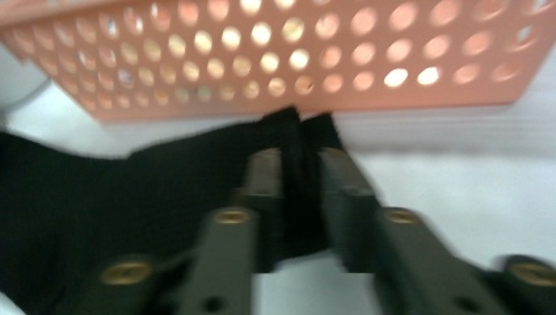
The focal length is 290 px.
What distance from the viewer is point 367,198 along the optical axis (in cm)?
7.2

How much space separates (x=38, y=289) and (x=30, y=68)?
9.48 inches

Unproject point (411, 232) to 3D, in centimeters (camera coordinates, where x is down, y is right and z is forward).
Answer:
(1.7, 3.0, 6.3)

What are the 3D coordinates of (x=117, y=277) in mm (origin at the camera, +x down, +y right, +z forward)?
(23, -31, 55)

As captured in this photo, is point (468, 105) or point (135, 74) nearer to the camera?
point (468, 105)

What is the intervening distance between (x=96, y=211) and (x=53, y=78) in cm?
10.5

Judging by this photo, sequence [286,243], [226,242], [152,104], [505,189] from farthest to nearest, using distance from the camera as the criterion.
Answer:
[152,104] → [505,189] → [286,243] → [226,242]

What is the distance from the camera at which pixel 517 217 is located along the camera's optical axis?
10.7 cm

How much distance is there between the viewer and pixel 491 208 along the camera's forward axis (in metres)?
0.111

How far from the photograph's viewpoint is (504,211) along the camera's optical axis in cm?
10.9

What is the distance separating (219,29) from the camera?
131 millimetres

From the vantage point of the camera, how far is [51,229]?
13.7cm

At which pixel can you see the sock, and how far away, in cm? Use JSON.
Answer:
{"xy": [99, 197], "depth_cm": 14.4}

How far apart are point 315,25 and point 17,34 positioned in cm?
16.0

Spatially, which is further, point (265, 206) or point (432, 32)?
point (432, 32)

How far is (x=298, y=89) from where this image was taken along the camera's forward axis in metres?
0.151

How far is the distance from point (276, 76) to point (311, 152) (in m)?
0.049

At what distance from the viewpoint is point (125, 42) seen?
14.6 cm
